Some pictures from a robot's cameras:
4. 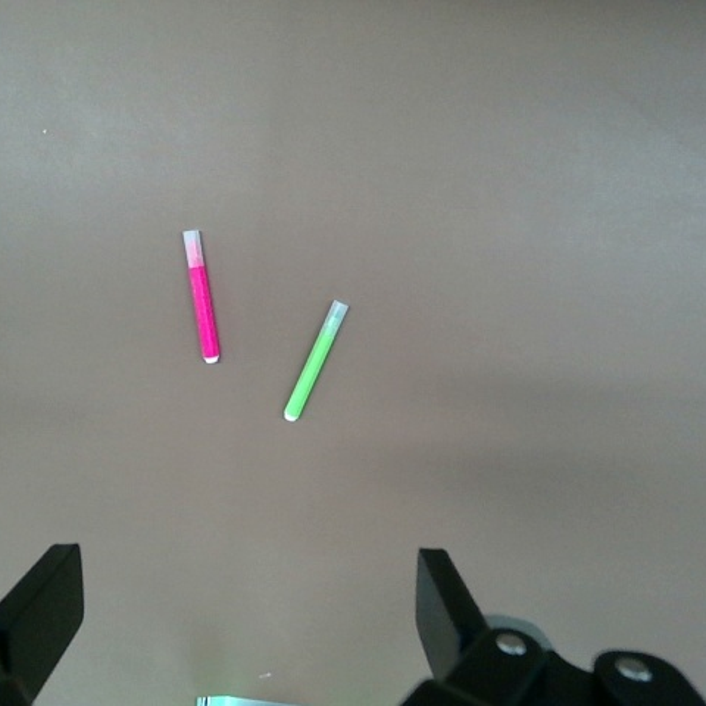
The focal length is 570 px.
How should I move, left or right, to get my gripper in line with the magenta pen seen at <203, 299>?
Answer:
left
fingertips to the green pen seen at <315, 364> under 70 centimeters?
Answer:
yes
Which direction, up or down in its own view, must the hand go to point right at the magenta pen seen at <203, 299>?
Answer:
up
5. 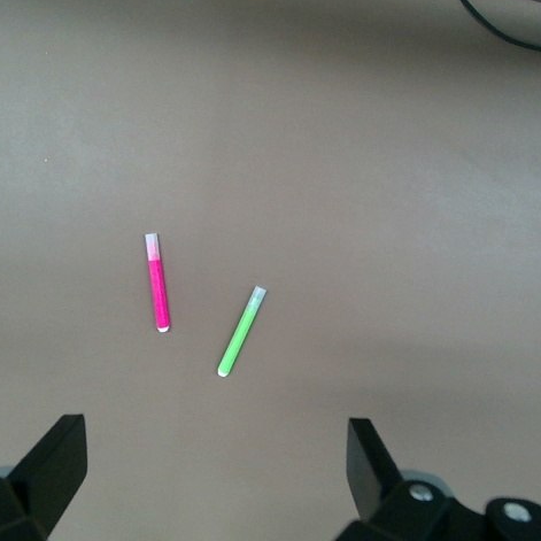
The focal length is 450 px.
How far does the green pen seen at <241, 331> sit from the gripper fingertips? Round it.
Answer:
44 centimeters
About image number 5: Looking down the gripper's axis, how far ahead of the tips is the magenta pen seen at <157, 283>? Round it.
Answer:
43 centimeters
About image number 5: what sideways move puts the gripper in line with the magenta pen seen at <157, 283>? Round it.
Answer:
11 centimeters to the left
